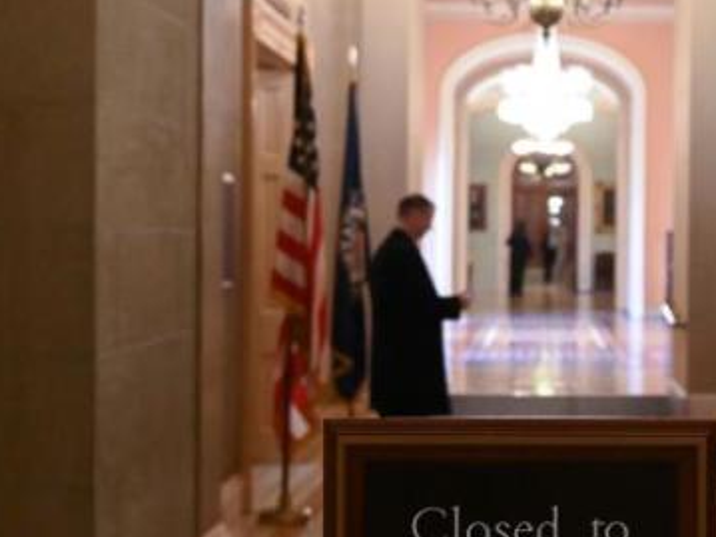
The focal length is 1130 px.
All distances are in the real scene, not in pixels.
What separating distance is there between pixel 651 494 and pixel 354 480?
45 centimetres

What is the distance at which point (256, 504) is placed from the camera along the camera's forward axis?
244 inches

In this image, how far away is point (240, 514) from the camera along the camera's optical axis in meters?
5.97

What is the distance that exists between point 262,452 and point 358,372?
2.75 ft

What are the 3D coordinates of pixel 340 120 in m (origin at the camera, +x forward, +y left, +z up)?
(8.60, 0.11, 1.11)

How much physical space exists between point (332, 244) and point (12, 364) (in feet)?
18.1

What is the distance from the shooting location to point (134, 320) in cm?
308

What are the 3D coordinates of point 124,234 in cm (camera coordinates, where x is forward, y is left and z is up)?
(301, 57, 9)

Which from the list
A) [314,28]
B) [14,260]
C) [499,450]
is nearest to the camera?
[499,450]

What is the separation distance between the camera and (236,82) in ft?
19.4

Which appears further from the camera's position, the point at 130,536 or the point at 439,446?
the point at 130,536

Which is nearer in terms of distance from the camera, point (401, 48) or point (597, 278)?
point (401, 48)

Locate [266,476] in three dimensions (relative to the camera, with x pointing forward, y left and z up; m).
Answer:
(6.79, 0.50, -1.20)

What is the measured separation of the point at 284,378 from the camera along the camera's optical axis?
5.70m

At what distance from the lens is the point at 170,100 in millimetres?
3307

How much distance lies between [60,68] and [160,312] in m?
0.75

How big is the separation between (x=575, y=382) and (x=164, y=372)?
7.67 metres

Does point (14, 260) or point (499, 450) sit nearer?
point (499, 450)

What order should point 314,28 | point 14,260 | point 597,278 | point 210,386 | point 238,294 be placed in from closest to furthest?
1. point 14,260
2. point 210,386
3. point 238,294
4. point 314,28
5. point 597,278

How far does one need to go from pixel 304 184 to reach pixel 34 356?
2.92 meters

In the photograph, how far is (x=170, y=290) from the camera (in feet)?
11.0

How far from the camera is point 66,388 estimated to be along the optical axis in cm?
286

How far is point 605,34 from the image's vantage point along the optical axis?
1658 cm
